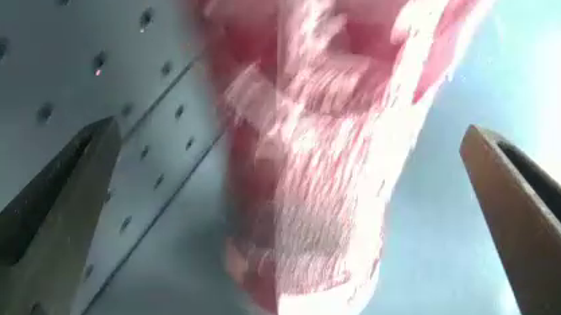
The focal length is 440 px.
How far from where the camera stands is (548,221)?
9.3 cm

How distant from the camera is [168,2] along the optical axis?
0.156 metres

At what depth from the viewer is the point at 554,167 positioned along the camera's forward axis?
22.8 cm

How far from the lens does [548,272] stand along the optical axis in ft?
0.304
